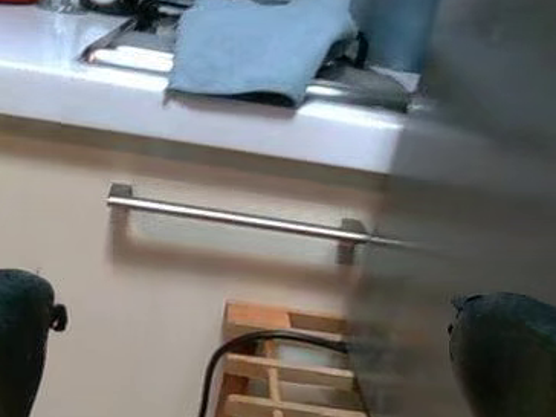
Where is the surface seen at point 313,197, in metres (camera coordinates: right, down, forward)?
(0.025, -0.008, 0.470)

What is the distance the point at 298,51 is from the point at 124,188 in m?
0.161

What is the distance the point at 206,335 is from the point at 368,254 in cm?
15.4

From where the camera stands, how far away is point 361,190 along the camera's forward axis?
0.469m

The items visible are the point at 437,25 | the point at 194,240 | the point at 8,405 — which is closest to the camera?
the point at 8,405

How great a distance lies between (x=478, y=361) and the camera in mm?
99

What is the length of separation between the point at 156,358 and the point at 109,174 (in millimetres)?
166

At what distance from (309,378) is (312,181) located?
14.3cm

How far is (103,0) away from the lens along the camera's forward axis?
83.2cm

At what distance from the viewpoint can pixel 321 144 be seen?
1.460 feet

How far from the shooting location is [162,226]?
469mm

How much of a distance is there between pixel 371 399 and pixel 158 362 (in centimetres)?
19.9

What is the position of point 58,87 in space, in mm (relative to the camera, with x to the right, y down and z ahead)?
(-151, -83, 416)

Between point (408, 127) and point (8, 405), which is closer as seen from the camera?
point (8, 405)

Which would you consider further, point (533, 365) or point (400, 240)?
point (400, 240)

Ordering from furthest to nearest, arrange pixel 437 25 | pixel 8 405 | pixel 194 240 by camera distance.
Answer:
pixel 194 240 → pixel 437 25 → pixel 8 405

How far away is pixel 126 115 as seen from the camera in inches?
16.69

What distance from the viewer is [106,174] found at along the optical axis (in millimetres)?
452

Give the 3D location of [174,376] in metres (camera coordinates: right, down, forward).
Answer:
(-0.090, 0.146, 0.521)

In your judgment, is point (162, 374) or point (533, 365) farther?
point (162, 374)

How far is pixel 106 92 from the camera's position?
419mm

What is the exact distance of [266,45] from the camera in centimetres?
45.7
